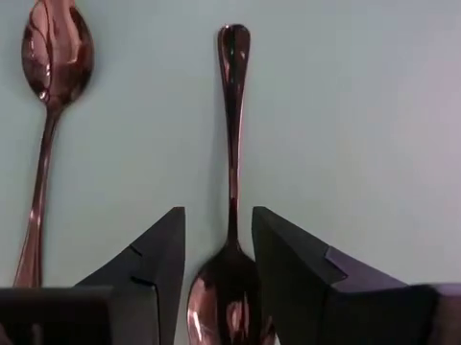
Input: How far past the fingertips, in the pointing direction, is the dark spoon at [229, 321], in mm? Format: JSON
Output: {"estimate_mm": 9}
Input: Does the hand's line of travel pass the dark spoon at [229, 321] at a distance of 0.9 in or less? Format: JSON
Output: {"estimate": false}
